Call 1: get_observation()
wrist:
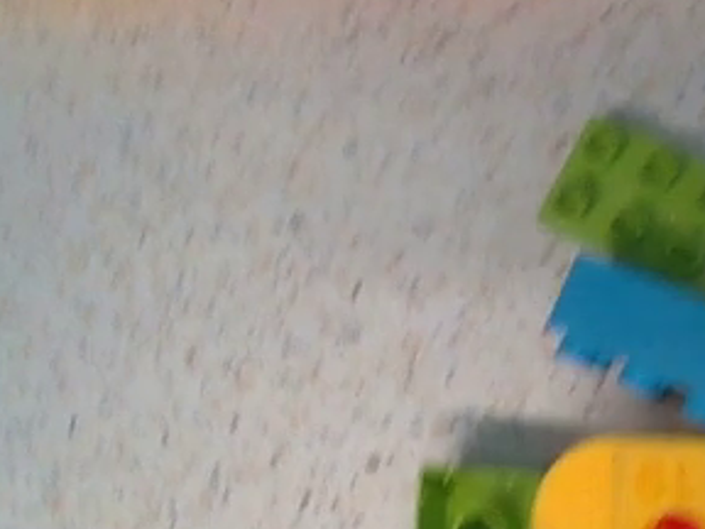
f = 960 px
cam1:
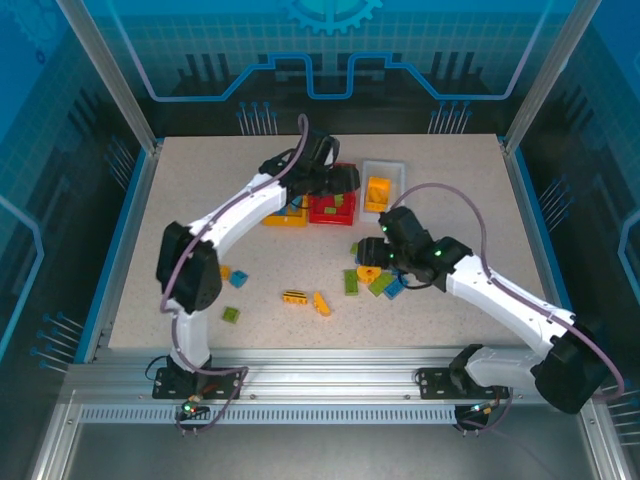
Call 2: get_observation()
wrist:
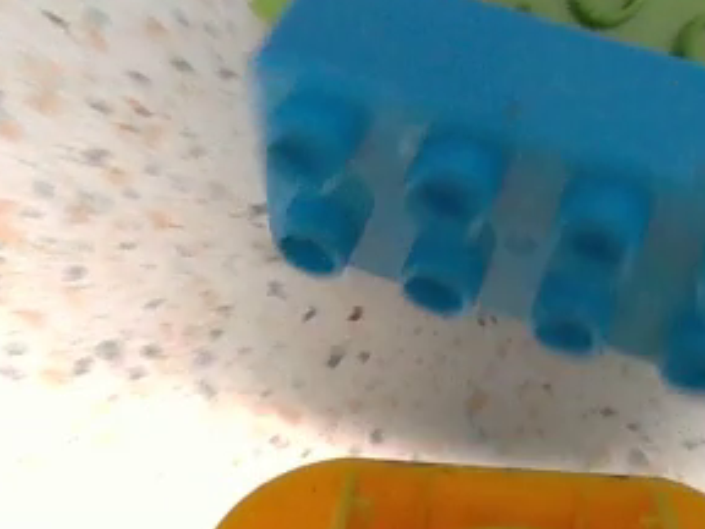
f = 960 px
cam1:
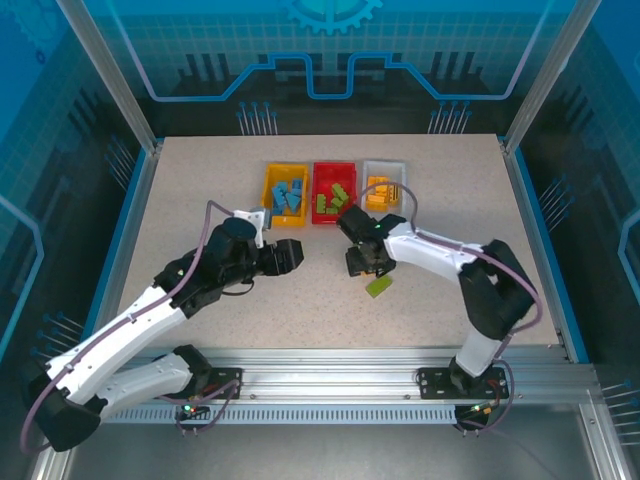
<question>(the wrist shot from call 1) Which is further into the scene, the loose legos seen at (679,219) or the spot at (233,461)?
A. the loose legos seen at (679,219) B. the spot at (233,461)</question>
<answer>B.</answer>
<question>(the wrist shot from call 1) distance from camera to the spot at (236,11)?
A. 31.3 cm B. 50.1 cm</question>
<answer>A.</answer>
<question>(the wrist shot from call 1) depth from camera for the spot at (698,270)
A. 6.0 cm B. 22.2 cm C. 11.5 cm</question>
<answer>B.</answer>
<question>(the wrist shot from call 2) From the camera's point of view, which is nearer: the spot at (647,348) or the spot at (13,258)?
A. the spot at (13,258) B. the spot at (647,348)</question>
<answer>B.</answer>
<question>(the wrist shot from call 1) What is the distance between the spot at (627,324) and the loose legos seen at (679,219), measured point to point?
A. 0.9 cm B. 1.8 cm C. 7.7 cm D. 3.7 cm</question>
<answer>D.</answer>
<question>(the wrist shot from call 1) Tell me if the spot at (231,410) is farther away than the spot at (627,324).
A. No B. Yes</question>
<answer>B.</answer>
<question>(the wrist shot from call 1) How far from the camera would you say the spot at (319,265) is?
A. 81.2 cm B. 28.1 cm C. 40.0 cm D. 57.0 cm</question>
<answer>B.</answer>
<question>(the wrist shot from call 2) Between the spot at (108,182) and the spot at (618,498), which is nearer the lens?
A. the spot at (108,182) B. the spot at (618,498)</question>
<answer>B.</answer>
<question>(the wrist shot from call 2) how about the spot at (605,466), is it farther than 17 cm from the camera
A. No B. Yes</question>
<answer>A.</answer>
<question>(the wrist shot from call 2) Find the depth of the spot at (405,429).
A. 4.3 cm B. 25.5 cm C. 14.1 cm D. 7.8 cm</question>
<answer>C.</answer>
